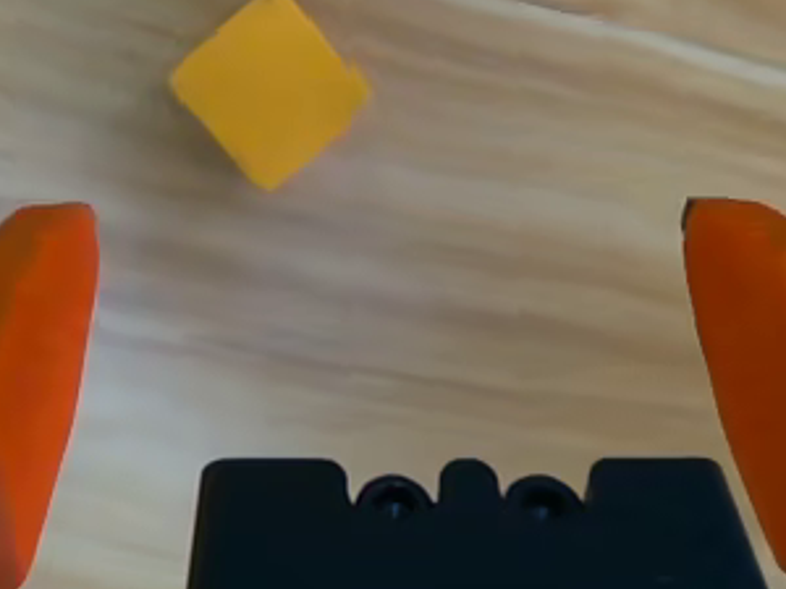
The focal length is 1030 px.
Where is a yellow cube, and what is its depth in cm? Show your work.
Location: (265, 85)
Endpoints: (219, 30), (324, 148)
Apparent span = √((324 - 219)² + (148 - 30)²) = 158 px
Actual span ≈ 4.0 cm
Distance = focal length × actual span / apparent span = 1030 × 4.0 / 158 = 26.1 cm
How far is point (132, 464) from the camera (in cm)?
30.8
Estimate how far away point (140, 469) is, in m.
0.31
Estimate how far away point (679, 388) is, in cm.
33.7
